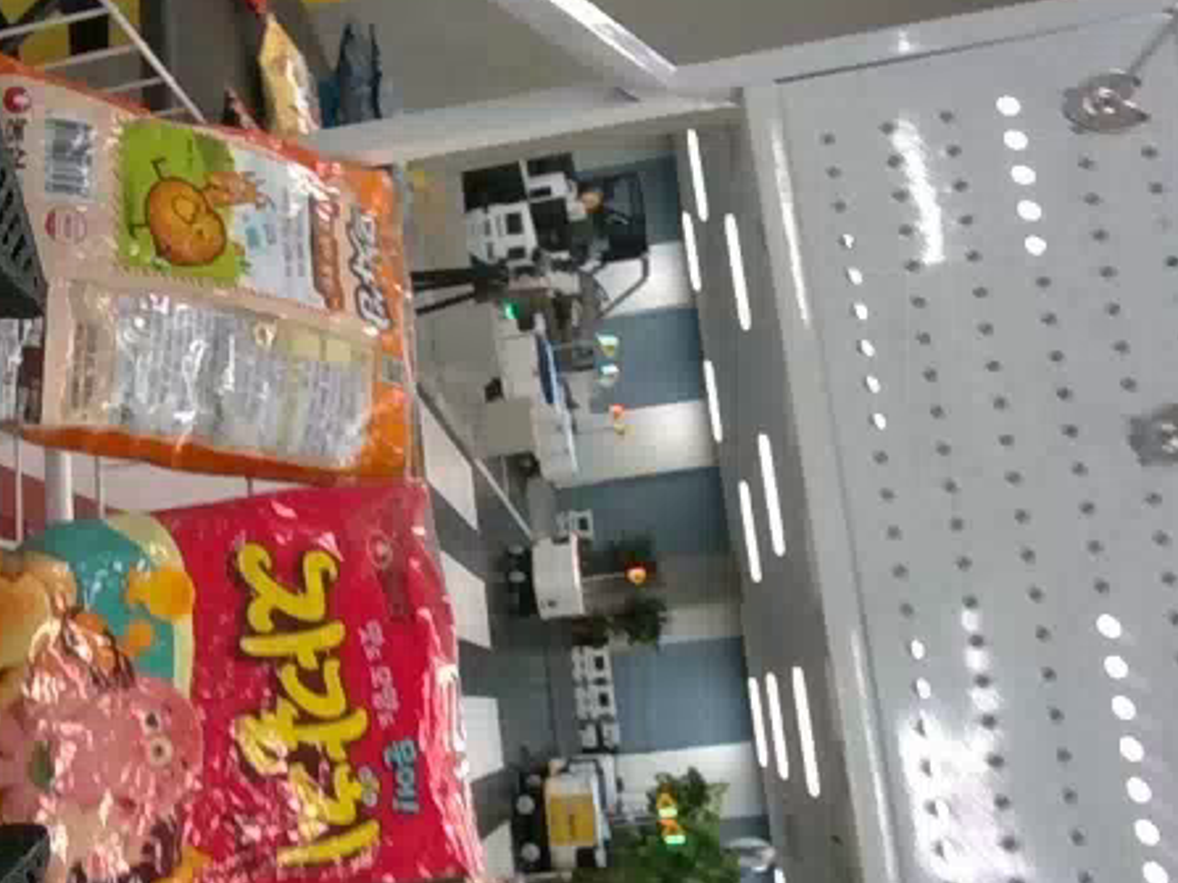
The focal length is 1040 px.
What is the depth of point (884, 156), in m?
0.443
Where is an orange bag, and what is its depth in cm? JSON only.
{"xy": [225, 328], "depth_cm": 42.1}
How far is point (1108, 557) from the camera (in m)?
0.407
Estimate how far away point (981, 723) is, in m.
0.407
